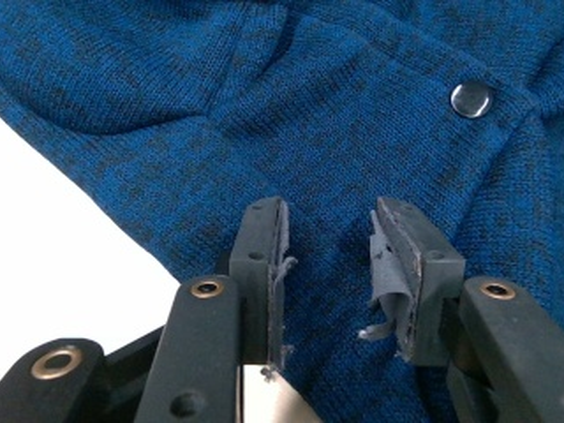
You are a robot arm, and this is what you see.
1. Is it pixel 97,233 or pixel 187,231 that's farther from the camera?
pixel 97,233
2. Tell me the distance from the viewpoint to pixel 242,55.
0.130 m
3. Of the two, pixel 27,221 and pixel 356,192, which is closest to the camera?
pixel 356,192
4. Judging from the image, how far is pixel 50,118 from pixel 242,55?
0.070 m
